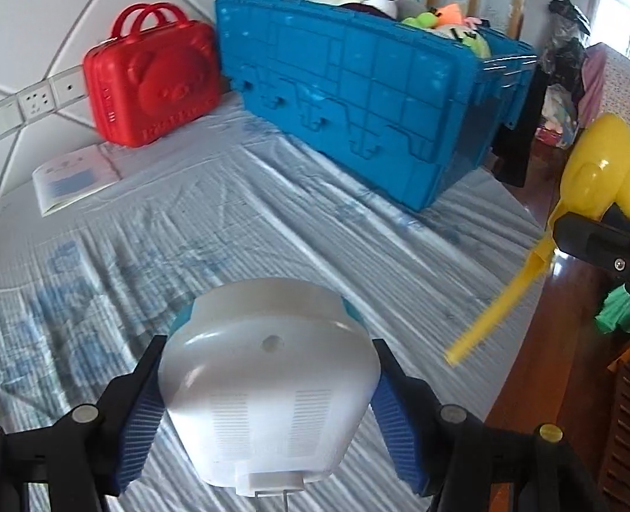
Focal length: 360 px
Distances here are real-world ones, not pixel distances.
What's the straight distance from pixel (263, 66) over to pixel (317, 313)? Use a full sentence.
Measured in 3D, the distance from pixel (263, 66) to pixel (317, 313) is 0.657 m.
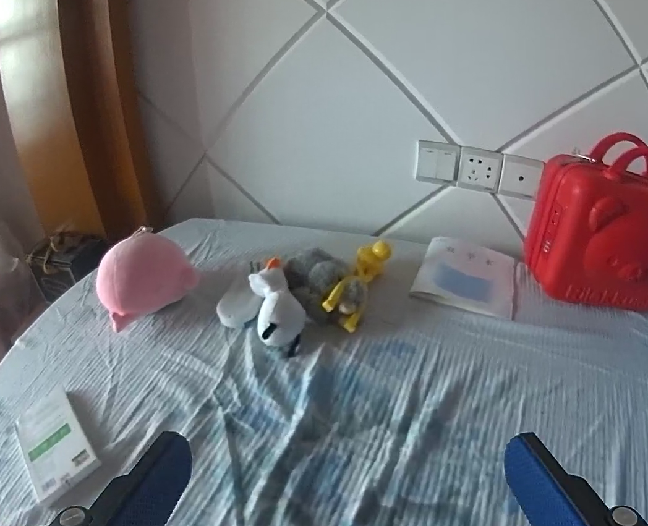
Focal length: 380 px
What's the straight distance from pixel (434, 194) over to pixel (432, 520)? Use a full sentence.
Measured in 3D, the distance from pixel (434, 194) to pixel (432, 520) is 0.611 m.
